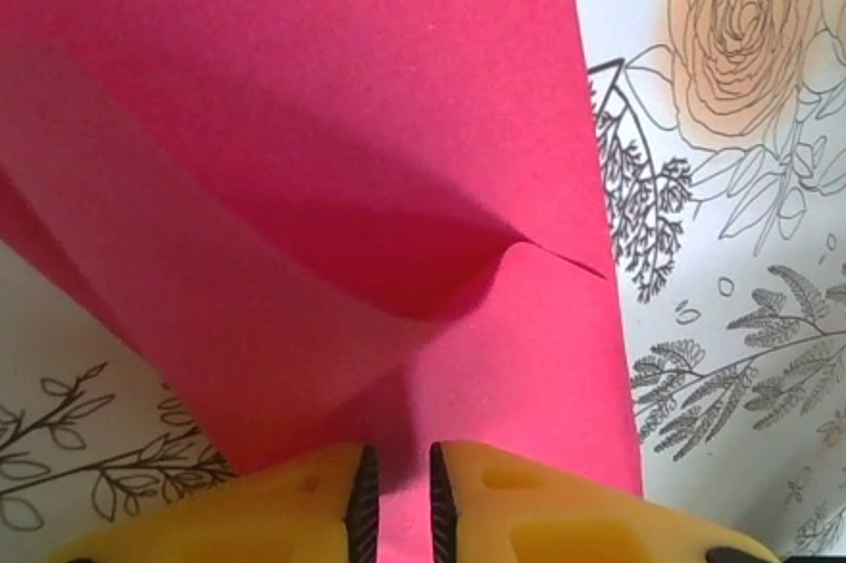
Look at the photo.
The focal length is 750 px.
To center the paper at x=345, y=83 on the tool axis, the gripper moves 6 mm left and 49 mm up.
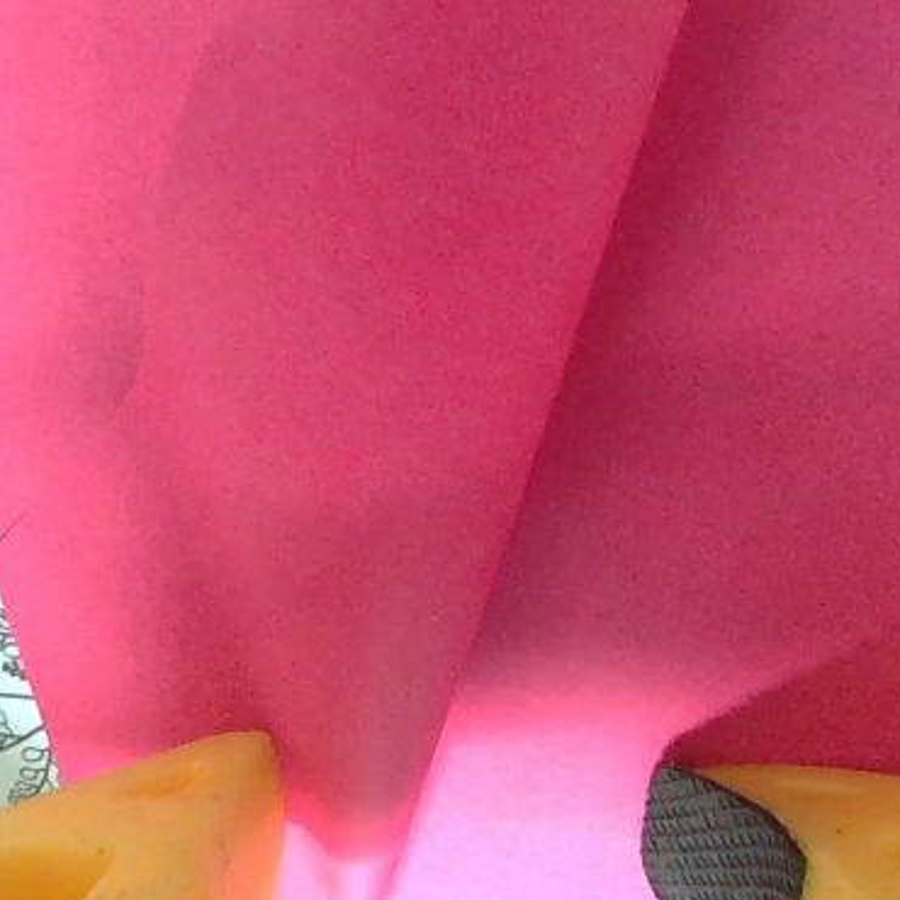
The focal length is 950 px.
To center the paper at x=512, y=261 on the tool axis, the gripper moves 0 mm right and 53 mm up.
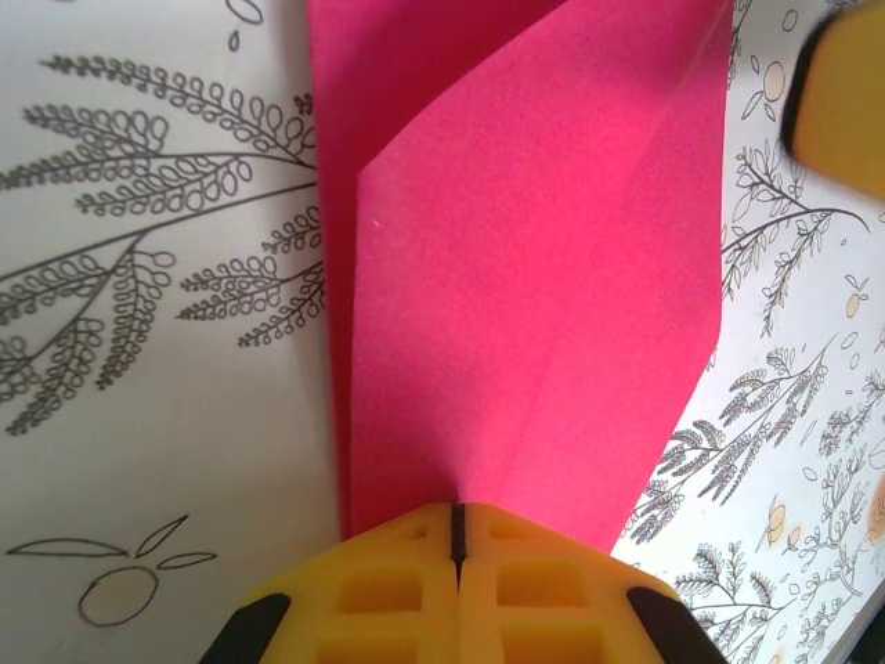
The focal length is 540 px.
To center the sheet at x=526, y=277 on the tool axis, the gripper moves 12 mm right and 40 mm up.
